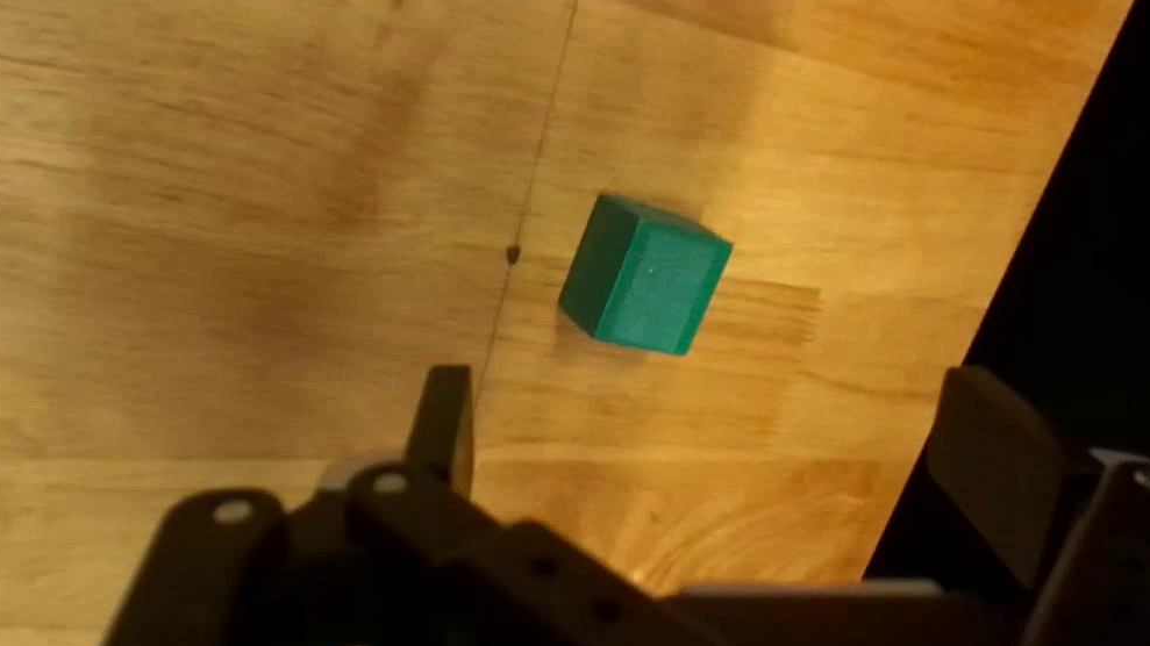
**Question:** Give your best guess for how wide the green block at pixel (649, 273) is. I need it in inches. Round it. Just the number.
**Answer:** 2

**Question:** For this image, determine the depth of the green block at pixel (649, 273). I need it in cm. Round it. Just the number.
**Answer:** 30

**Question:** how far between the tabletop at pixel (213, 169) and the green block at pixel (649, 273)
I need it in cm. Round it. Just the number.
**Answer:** 15

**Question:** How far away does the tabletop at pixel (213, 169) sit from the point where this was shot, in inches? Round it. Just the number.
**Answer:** 10

